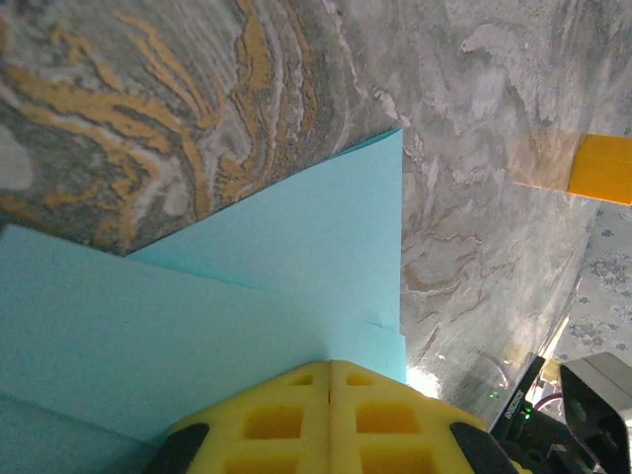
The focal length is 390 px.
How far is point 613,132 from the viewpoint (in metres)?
0.37

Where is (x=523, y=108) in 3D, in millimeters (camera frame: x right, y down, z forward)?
(80, -51, 151)

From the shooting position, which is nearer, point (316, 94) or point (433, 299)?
point (316, 94)

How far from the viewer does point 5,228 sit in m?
0.04

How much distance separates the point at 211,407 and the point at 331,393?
0.86 inches

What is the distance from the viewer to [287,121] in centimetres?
6.3

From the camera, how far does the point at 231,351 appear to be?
69 millimetres

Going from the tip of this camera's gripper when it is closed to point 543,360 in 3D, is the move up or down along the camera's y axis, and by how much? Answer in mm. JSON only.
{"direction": "down", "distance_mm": 111}

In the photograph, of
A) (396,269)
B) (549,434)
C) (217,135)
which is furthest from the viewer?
(549,434)

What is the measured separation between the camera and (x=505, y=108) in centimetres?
13.6

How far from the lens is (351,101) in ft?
0.24

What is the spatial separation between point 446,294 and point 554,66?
0.11 m

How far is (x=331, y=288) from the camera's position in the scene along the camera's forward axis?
0.09 meters

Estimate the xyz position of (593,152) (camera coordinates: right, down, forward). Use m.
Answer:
(0.184, -0.057, 0.259)

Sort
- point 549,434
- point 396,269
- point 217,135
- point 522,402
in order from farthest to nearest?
1. point 522,402
2. point 549,434
3. point 396,269
4. point 217,135

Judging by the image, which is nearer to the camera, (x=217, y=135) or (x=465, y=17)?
(x=217, y=135)

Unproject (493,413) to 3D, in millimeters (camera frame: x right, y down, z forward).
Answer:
(149, 152, 332)

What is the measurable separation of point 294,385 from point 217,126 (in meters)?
0.05

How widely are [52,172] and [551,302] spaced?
455 mm

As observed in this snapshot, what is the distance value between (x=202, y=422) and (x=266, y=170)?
43 millimetres

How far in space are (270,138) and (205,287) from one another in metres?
0.03

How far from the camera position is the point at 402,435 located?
2.33 inches

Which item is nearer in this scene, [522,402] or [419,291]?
[419,291]

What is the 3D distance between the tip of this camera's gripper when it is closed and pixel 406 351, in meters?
0.05

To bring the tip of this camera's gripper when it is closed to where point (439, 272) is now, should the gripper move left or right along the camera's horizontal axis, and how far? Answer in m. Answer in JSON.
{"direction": "right", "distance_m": 0.040}

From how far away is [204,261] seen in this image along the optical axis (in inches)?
2.38

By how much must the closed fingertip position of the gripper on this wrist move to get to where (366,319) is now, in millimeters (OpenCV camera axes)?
(11, -13, 12)
